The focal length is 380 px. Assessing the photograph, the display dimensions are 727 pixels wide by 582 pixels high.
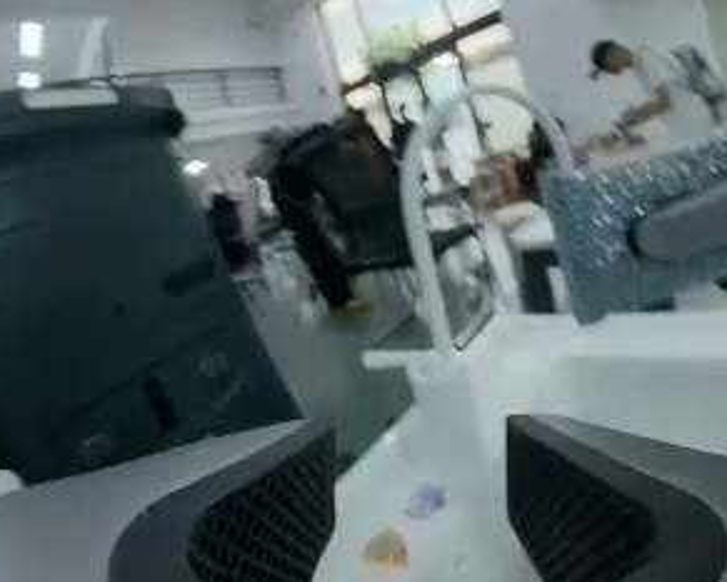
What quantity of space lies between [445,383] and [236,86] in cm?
615.1

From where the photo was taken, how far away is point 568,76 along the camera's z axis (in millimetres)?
3446

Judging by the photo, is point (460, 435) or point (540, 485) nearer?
point (540, 485)

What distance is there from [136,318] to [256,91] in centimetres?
602.0

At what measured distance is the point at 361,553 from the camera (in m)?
0.298

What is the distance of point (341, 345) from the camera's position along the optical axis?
2.061 meters

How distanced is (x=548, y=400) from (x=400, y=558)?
0.799 ft

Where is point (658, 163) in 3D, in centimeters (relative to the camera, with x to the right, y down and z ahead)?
(15.0, -6.2, 15.1)

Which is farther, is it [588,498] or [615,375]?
[615,375]

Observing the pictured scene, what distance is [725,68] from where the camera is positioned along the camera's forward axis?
2400mm

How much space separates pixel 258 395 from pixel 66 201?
0.461 meters

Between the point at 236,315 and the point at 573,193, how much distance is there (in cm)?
65.0

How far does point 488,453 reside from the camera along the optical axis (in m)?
0.355

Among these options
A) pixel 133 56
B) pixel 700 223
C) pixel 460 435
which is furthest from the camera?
pixel 133 56

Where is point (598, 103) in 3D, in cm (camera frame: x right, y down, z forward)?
(258.6, -205.4, 336.7)

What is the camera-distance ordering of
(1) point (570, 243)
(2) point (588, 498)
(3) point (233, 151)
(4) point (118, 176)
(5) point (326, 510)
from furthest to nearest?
(3) point (233, 151) > (4) point (118, 176) > (1) point (570, 243) > (5) point (326, 510) > (2) point (588, 498)

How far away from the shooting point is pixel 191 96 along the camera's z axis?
4.688 meters

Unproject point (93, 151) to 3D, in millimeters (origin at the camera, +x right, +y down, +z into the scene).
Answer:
(-413, -196, 495)

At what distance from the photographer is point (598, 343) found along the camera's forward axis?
0.427m

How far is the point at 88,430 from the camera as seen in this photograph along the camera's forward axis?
46.2cm

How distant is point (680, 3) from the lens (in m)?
2.360

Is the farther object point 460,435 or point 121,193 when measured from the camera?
point 121,193

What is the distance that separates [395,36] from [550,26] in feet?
7.441
